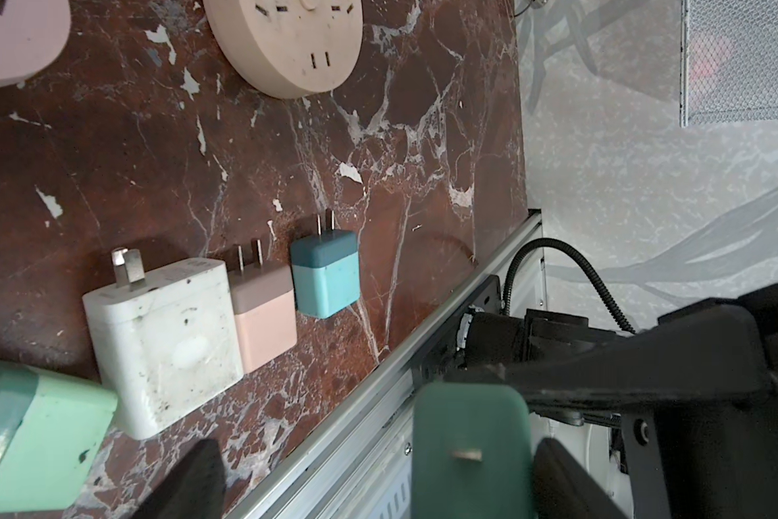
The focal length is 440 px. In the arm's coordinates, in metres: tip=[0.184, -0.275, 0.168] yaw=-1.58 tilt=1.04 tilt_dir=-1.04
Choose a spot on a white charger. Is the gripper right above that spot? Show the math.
White charger: pixel (158, 318)
Spot straight below the gripper: (60, 342)
Gap right in the picture ≈ 0.023 m
Gap up in the picture ≈ 0.009 m
Picture right, in the arm's axes = (cos(yaw), sin(yaw)) = (cos(-1.58), sin(-1.58)) = (-0.009, -1.000)
Picture up, in the arm's axes = (-sin(yaw), cos(yaw)) = (1.000, -0.009)
Move = gap right × picture right + gap up × picture up = 0.023 × (-0.009, -1.000) + 0.009 × (1.000, -0.009) = (0.009, -0.023) m
Goal = tip + move = (0.184, -0.275) + (0.009, -0.023) = (0.193, -0.298) m
Distance to move = √(0.009² + (-0.023)²) = 0.025 m
Lined up (within 0.02 m)? 0.025 ≥ 0.02, so no
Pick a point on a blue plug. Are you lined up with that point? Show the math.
Blue plug: pixel (321, 255)
Spot straight below the gripper: (60, 342)
Gap right in the picture ≈ 0.128 m
Gap up in the picture ≈ 0.025 m
Picture right, in the arm's axes = (cos(yaw), sin(yaw)) = (cos(-1.58), sin(-1.58)) = (-0.009, -1.000)
Picture up, in the arm's axes = (-sin(yaw), cos(yaw)) = (1.000, -0.009)
Move = gap right × picture right + gap up × picture up = 0.128 × (-0.009, -1.000) + 0.025 × (1.000, -0.009) = (0.024, -0.128) m
Goal = tip + move = (0.184, -0.275) + (0.024, -0.128) = (0.208, -0.403) m
Distance to move = √(0.024² + (-0.128)²) = 0.130 m
Lined up (within 0.02 m)? 0.130 ≥ 0.02, so no
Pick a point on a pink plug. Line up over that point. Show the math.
Pink plug: pixel (264, 307)
Spot straight below the gripper: (60, 342)
Gap right in the picture ≈ 0.083 m
Gap up in the picture ≈ 0.003 m
Picture right, in the arm's axes = (cos(yaw), sin(yaw)) = (cos(-1.58), sin(-1.58)) = (-0.009, -1.000)
Picture up, in the arm's axes = (-sin(yaw), cos(yaw)) = (1.000, -0.009)
Move = gap right × picture right + gap up × picture up = 0.083 × (-0.009, -1.000) + 0.003 × (1.000, -0.009) = (0.002, -0.083) m
Goal = tip + move = (0.184, -0.275) + (0.002, -0.083) = (0.186, -0.358) m
Distance to move = √(0.002² + (-0.083)²) = 0.083 m
Lined up to begin with (within 0.02 m)? 0.083 ≥ 0.02, so no
